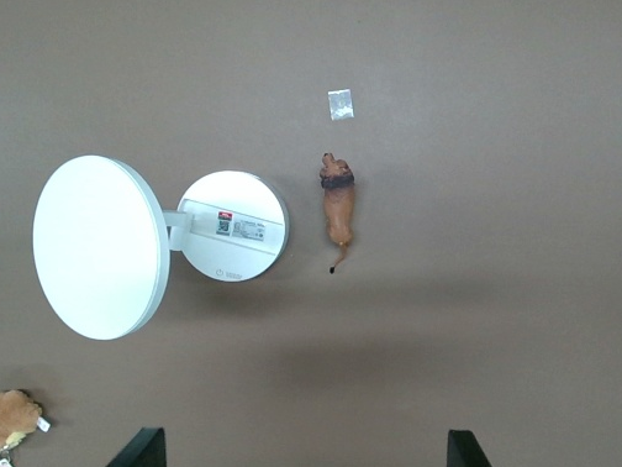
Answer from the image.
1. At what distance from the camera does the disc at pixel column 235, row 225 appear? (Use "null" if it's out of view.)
It's roughly 51.7 cm from the lens.
